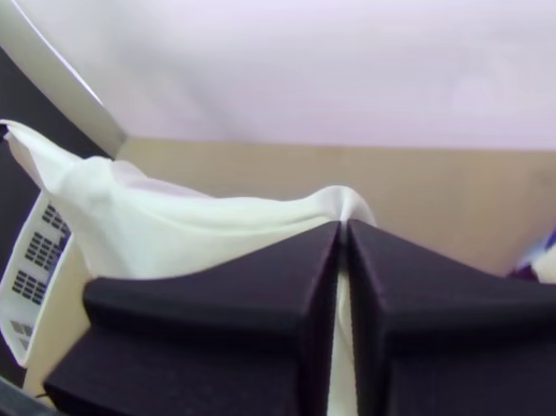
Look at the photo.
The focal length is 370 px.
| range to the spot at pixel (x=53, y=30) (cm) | 86.1 |
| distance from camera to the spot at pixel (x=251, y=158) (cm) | 61.9 |
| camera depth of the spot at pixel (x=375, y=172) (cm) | 48.6 |
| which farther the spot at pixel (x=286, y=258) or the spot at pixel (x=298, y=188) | spot at pixel (x=298, y=188) |
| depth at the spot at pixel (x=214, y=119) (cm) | 88.8 |
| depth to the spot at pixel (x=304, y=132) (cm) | 77.1 |
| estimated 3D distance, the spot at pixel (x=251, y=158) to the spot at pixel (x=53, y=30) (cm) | 80.6 |
